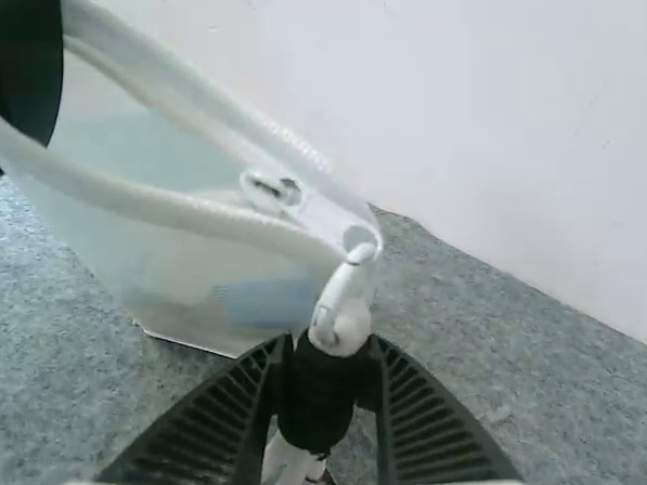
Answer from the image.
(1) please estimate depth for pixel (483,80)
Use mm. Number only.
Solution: 388
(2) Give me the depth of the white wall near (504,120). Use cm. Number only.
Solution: 38.5
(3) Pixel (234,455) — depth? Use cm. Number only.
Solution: 8.7
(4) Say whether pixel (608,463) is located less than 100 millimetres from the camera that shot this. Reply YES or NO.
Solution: NO.
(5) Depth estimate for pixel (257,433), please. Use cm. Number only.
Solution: 9.9
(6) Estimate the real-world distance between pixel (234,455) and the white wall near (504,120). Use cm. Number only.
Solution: 36.3
